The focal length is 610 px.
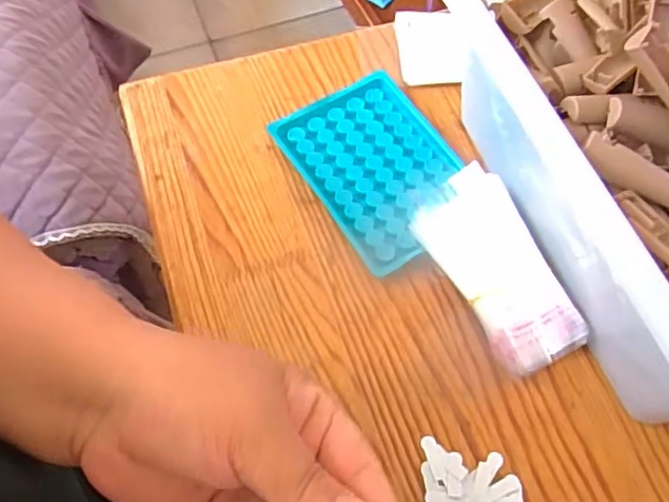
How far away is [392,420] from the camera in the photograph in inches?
12.85

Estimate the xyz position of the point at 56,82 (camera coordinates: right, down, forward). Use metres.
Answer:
(-0.286, -0.173, 0.644)

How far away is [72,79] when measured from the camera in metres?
0.685

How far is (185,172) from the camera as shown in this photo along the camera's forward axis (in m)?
0.404

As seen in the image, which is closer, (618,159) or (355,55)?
(618,159)

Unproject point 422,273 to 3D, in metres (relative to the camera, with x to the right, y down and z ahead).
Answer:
(0.053, 0.014, 0.361)

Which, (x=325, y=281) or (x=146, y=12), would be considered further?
(x=146, y=12)

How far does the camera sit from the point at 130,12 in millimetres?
1430

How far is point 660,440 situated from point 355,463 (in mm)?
189

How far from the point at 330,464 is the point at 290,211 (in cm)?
19.0

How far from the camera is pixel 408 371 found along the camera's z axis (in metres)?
0.338

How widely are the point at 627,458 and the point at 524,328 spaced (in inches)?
3.37

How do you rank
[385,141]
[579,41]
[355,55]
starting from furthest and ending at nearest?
1. [355,55]
2. [385,141]
3. [579,41]

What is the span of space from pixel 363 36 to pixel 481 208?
17.8cm

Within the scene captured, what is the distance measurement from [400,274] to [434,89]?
150 millimetres

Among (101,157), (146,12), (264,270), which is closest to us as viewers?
(264,270)

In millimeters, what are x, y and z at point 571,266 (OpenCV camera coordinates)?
(135, 9, 338)

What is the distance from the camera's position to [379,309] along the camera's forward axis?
35.4cm

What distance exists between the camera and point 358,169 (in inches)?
15.65

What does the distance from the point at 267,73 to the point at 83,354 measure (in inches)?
10.71

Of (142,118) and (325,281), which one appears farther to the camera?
(142,118)

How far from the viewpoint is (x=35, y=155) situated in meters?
0.581

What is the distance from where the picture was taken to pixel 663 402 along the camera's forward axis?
0.935ft
